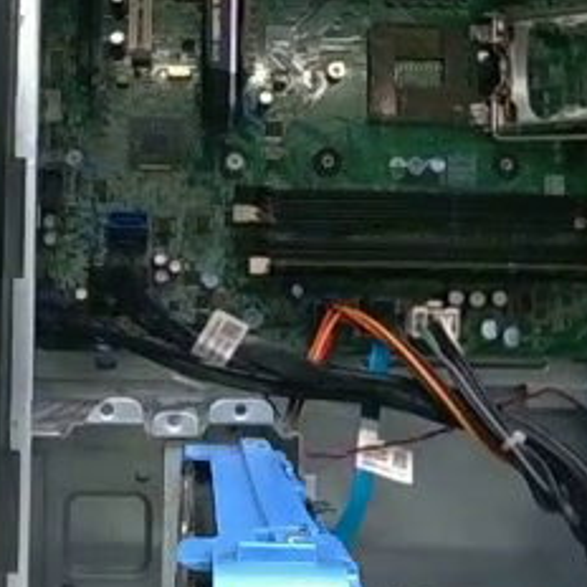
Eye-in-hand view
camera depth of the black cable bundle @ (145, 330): 35.6 cm
